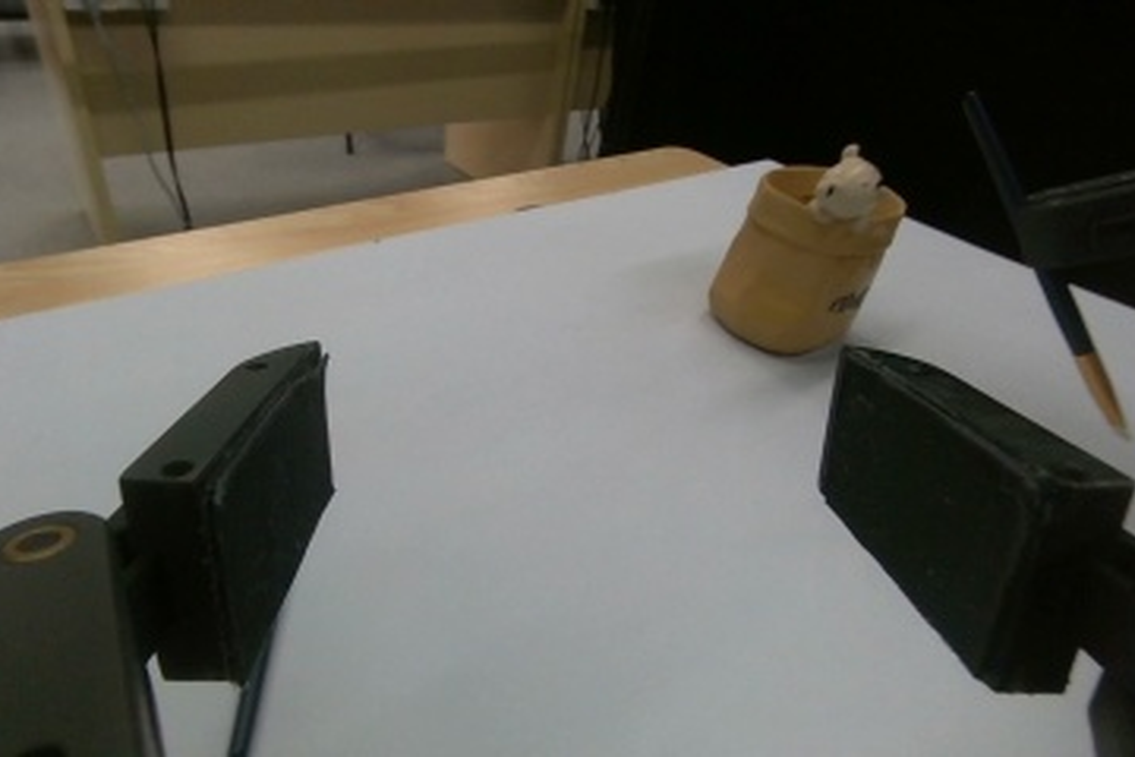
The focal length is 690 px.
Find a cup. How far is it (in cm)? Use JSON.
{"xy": [799, 275], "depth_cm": 33.6}
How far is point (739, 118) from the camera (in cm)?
131.1
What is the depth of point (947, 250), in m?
0.490
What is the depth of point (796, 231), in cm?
32.8
